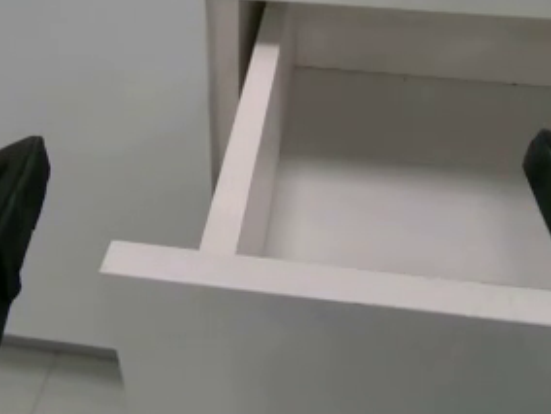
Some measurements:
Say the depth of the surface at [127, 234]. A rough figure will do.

0.57 m

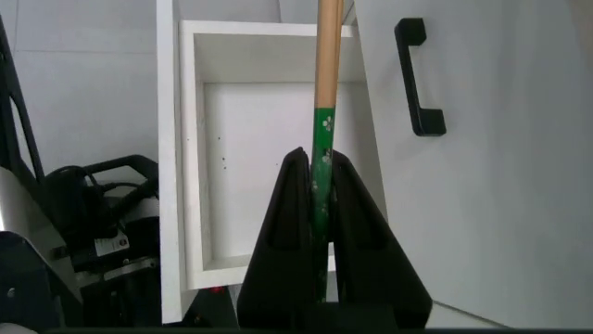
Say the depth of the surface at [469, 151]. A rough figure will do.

0.22 m

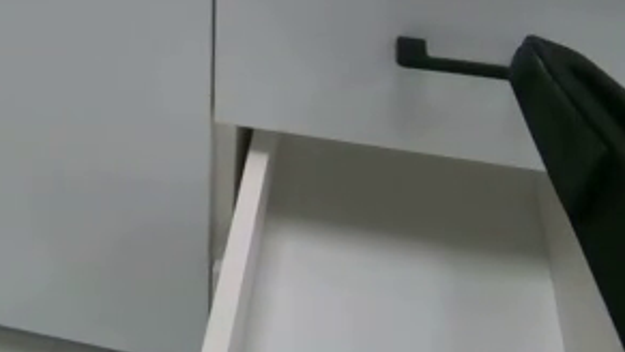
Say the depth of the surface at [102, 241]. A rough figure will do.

0.73 m

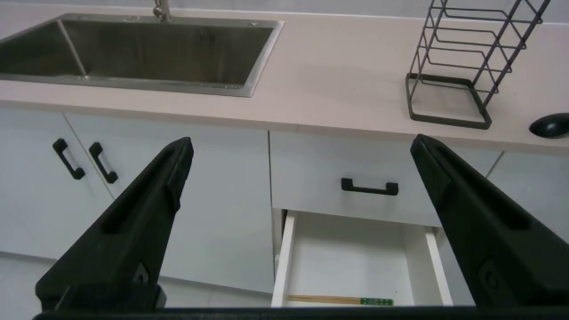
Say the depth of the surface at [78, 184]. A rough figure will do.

0.68 m

